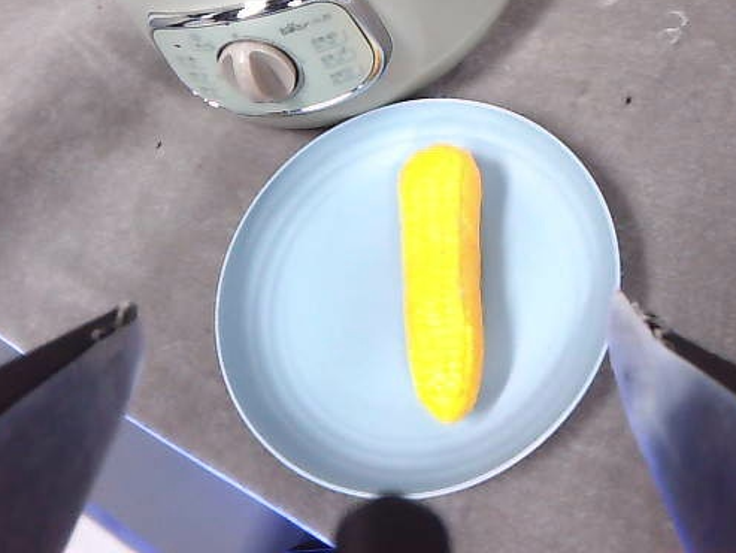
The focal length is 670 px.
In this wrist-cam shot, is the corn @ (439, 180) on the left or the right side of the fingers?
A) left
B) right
B
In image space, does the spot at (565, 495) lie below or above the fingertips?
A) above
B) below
B
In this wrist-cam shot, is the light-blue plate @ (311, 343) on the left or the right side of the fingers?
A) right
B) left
B
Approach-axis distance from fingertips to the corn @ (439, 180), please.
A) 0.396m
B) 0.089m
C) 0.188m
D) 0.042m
C
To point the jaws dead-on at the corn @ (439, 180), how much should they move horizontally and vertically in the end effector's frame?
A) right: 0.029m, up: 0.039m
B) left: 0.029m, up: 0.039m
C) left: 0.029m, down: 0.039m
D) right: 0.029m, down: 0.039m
D
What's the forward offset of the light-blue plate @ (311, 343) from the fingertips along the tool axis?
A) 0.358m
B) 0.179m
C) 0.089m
B
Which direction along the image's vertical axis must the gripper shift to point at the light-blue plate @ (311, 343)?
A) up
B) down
B
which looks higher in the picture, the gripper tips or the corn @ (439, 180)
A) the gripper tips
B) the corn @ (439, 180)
B
